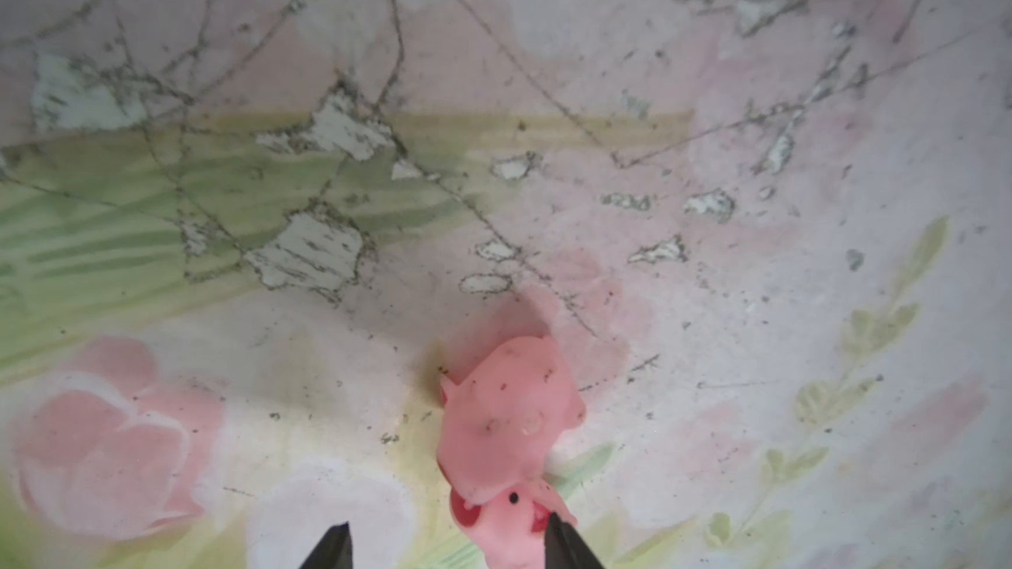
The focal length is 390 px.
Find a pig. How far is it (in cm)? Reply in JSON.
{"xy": [514, 404], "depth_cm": 10.4}
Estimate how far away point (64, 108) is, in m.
0.081
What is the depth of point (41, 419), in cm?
10.5
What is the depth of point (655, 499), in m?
0.173
